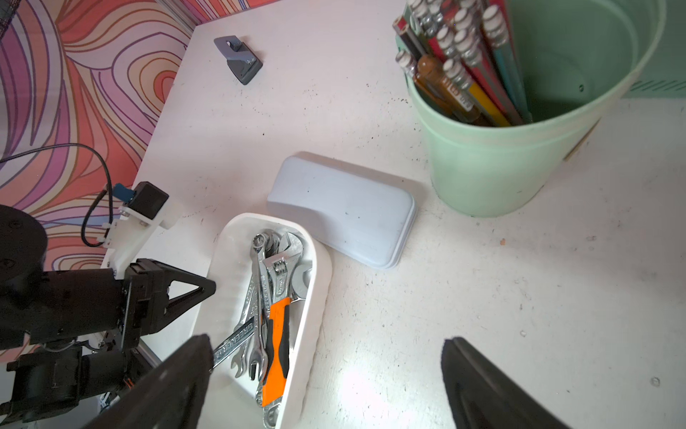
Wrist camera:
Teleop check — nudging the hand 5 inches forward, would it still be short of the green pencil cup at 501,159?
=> nope
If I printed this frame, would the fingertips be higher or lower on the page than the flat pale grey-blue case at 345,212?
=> lower
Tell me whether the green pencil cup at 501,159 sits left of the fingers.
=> nope
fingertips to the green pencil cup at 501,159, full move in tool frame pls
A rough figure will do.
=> right by 4 inches; up by 2 inches; forward by 3 inches
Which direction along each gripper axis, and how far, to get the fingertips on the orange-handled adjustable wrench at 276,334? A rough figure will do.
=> left by 3 inches; down by 6 inches; forward by 5 inches
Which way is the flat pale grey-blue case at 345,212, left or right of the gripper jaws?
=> right
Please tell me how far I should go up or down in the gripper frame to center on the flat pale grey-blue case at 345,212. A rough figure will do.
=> down by 2 inches
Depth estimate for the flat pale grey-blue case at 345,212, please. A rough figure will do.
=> 12 inches
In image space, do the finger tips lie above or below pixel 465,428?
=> above
